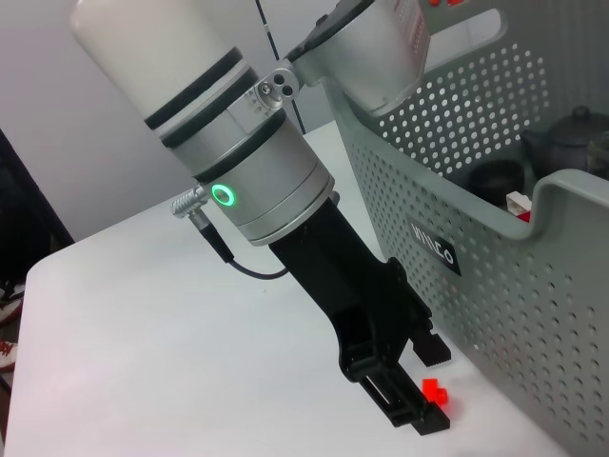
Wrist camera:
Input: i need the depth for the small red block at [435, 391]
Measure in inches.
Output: Looks like 14.3 inches.
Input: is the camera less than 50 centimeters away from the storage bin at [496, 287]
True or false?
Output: True.
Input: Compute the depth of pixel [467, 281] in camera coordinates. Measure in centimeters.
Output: Roughly 31.4 centimeters from the viewpoint.
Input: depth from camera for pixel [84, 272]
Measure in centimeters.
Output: Looks like 68.1 centimeters.
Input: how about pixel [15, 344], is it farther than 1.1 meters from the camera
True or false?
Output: True.
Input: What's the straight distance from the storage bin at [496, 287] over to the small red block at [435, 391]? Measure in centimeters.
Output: Roughly 10.9 centimeters in a straight line.
